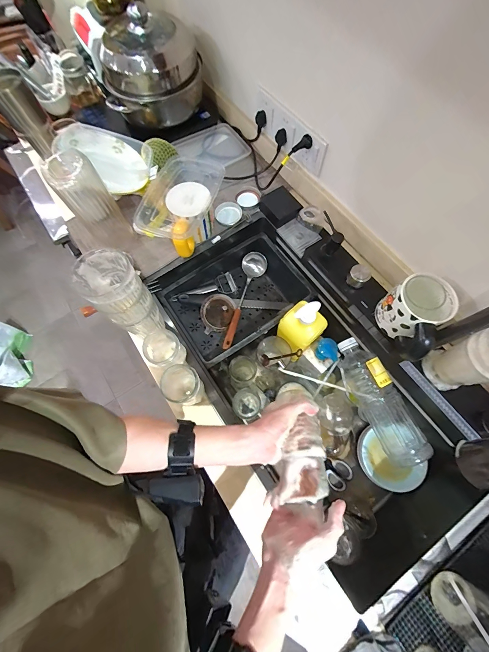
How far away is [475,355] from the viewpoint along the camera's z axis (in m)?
0.42

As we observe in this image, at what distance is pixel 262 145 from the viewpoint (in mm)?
710

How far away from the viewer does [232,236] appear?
69.5 cm

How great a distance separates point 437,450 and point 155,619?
0.64m

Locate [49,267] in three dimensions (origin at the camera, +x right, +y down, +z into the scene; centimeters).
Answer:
(-106.1, -32.0, 146.3)

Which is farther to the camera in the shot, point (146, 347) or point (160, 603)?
point (146, 347)

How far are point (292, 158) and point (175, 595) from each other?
29.41 inches

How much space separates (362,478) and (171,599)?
1.804 ft

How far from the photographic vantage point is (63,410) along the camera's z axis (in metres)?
0.30

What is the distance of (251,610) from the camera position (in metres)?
0.33

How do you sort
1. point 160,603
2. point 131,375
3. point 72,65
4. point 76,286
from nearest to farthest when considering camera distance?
point 160,603, point 76,286, point 72,65, point 131,375

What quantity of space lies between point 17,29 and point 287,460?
49.10 inches

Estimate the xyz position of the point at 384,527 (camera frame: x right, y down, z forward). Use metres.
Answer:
(0.290, 0.418, 0.586)

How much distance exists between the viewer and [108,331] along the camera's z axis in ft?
4.49

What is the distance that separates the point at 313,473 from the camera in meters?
0.37

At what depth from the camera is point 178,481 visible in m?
0.35

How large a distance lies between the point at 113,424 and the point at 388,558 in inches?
21.45

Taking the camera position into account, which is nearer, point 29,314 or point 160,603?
point 160,603

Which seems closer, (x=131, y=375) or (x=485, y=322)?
(x=485, y=322)

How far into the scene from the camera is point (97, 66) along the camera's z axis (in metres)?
0.74

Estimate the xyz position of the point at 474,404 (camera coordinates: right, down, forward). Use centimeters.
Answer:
(44.3, 15.0, 54.2)

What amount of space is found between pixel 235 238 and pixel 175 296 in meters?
0.21

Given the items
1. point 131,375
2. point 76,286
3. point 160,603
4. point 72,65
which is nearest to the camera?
point 160,603
